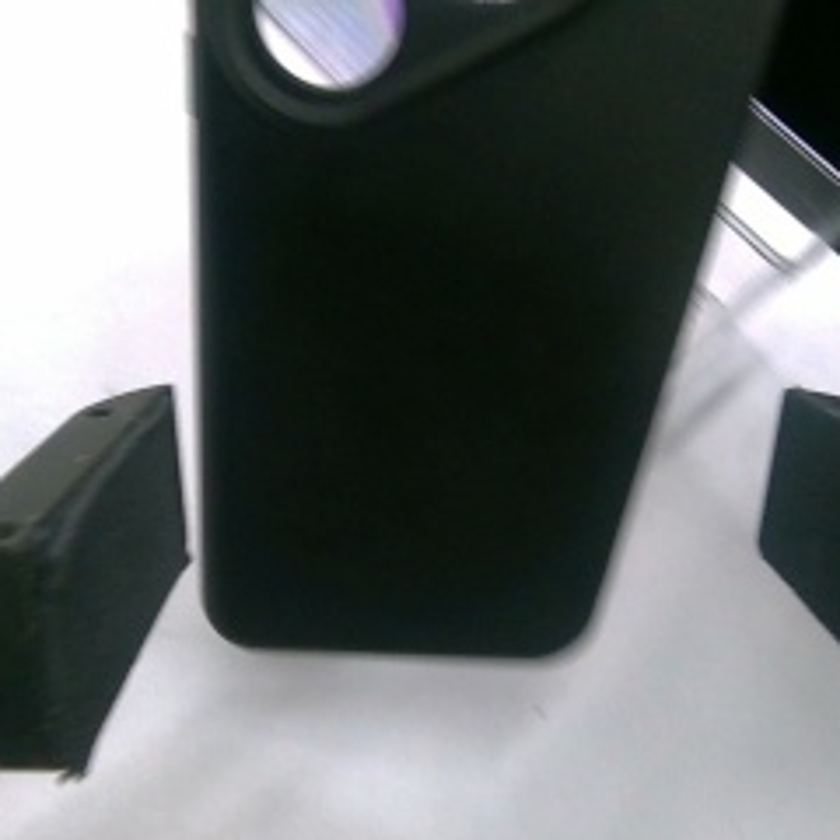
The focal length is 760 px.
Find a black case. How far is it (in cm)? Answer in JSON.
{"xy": [453, 211], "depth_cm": 10.9}
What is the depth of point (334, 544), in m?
0.13
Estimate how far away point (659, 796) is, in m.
0.20
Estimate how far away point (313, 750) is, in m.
0.17
